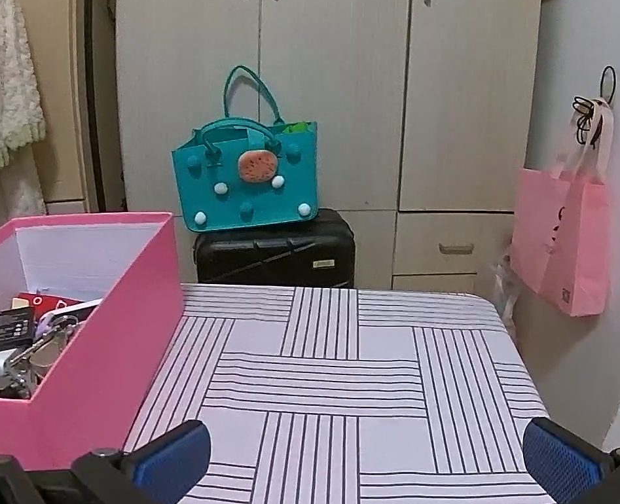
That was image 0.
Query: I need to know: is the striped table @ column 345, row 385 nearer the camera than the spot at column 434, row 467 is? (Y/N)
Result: N
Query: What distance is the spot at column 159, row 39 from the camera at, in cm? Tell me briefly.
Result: It's 107.9 cm away.
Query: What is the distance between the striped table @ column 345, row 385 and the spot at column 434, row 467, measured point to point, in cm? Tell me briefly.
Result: Looks like 11.4 cm.
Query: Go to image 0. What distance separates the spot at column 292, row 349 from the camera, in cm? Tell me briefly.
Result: Roughly 45.6 cm from the viewpoint.
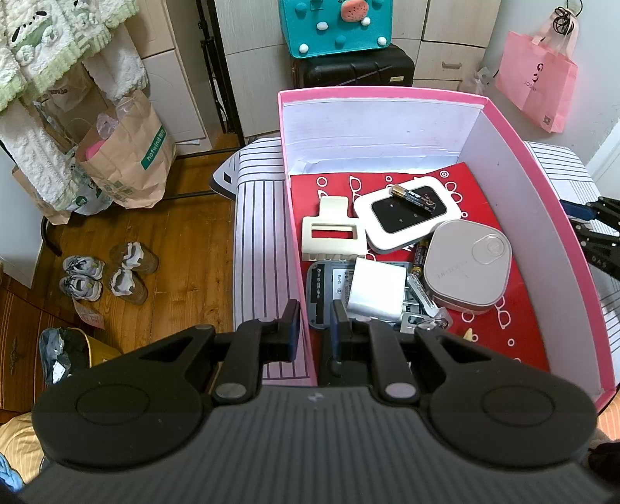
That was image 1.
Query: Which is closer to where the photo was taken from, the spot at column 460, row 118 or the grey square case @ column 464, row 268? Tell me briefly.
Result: the grey square case @ column 464, row 268
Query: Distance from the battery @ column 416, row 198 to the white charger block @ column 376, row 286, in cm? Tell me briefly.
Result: approx 9.5 cm
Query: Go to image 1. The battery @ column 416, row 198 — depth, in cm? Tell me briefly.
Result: Maybe 25.1 cm.
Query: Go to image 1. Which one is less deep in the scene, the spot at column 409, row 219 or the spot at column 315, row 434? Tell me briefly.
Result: That would be the spot at column 315, row 434.
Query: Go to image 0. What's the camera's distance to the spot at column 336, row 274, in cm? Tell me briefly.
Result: 110.1 cm from the camera.
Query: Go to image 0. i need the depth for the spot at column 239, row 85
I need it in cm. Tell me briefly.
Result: The spot at column 239, row 85 sits about 113.6 cm away.
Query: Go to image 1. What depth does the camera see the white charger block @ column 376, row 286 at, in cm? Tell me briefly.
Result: Approximately 21.0 cm.
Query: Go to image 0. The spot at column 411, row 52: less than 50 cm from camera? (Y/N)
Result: N
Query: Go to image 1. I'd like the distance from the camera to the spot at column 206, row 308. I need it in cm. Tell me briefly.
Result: That's 91.0 cm.
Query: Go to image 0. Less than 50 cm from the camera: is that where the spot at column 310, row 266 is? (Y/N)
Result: N
